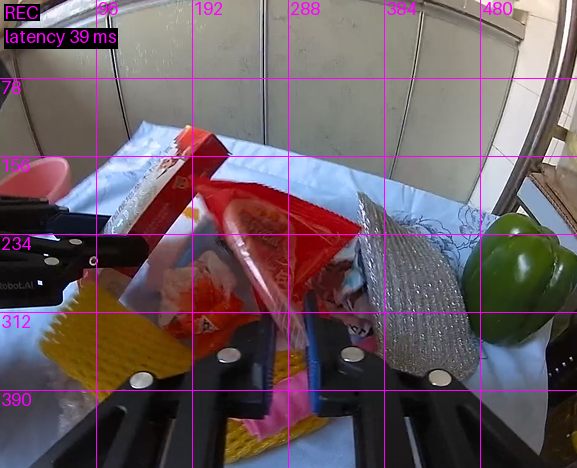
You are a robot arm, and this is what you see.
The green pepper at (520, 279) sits 13.3 cm from the camera.
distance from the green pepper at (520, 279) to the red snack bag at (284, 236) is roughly 14.9 cm
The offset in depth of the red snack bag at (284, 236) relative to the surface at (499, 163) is -62.8 cm.
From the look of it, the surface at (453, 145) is 78.5 cm from the camera.
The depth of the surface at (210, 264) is 16.1 cm.
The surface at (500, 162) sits 75.1 cm from the camera.
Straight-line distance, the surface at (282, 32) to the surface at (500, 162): 79.8 cm.
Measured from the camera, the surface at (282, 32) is 55.5 cm away.
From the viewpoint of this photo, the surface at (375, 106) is 70.0 cm away.
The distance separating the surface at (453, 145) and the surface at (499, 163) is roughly 19.5 cm.
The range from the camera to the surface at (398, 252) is 16.4 cm.
